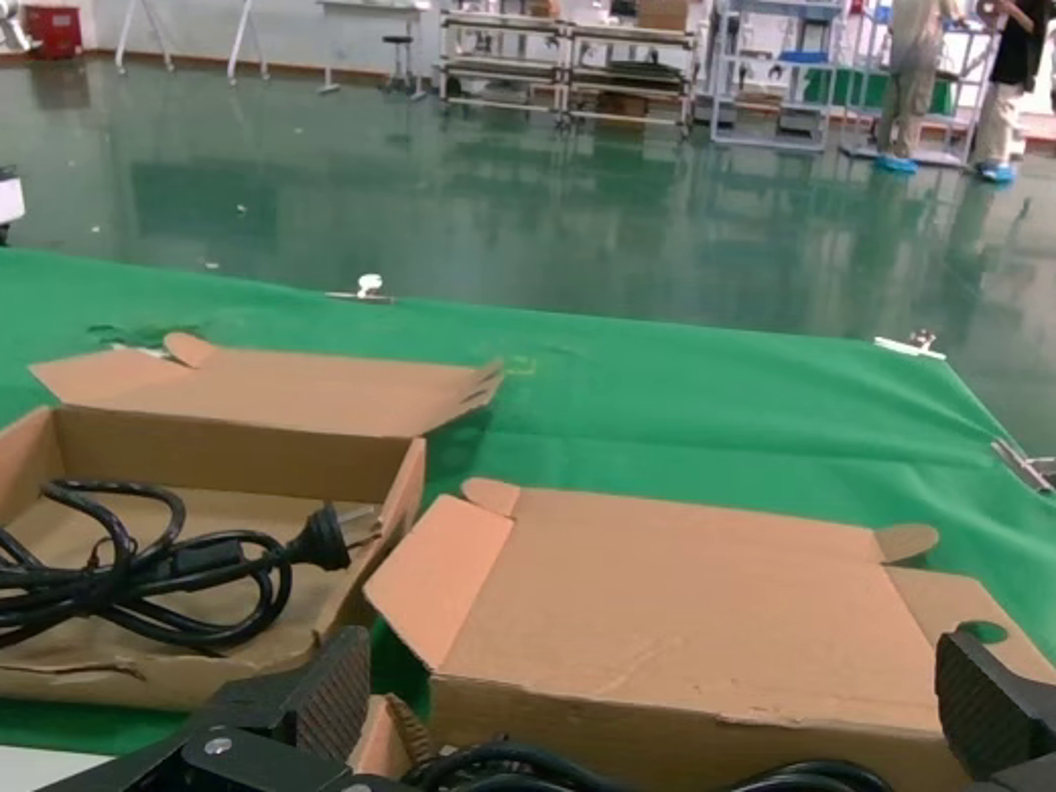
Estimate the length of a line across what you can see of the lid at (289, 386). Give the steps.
True size ≈ 31.4 cm
Edges: (50, 363), (486, 405)
Size in the image = √((486 − 50)² + (405 − 363)²) = 438 px
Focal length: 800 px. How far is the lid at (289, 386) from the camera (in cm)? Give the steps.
Depth = focal length × true size ÷ size in the image = 800 × 31.4 ÷ 438 = 57.4 cm
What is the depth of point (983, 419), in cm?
71.2
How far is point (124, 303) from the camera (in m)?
0.808
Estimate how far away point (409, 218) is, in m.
3.918
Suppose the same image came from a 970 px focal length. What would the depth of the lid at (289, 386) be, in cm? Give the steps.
Depth = focal length × true size ÷ size in the image = 970 × 31.4 ÷ 438 = 69.5 cm
